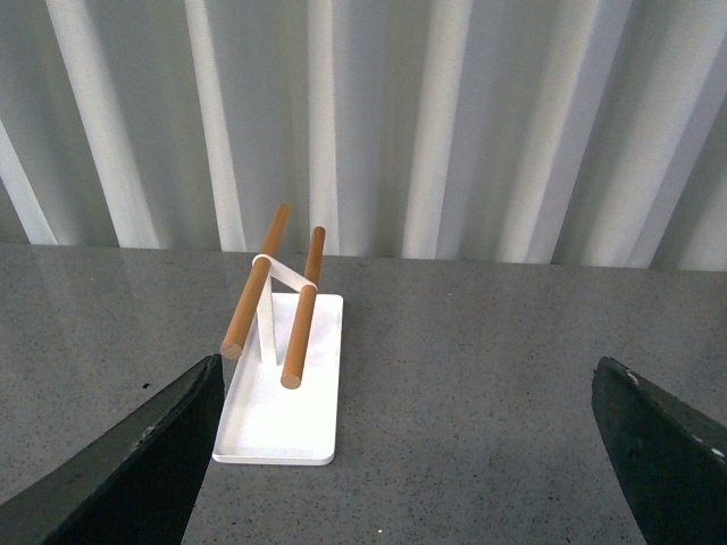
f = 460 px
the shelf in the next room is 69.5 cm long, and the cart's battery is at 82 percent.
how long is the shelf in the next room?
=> the shelf in the next room is 69.5 cm long.
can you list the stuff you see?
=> there's a white stand with two wooden rods, a dark grey speckled surface, a pale grey curtain and two dark gripper fingers.
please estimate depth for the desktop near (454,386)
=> About 0.479 meters.
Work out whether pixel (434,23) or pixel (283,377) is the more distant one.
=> Pixel (434,23).
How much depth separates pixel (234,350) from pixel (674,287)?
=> About 0.357 meters.
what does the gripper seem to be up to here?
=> it looks like the open gripper is near a white stand holding two wooden rods, maybe about to handle it.
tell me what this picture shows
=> a white stand with two brown wooden rods sits on a dark grey surface in front of a pleated grey curtain, with dark gripper fingers at both sides.
